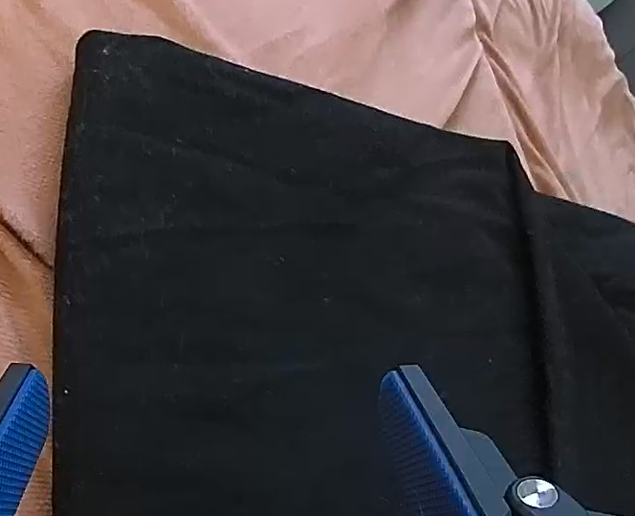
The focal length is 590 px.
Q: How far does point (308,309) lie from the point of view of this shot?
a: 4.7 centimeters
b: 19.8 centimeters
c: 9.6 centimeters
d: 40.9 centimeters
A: b
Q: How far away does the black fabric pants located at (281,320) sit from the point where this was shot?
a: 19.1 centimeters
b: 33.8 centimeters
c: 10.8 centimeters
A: a
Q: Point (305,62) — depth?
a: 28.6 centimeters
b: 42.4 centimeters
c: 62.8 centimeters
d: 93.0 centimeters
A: a
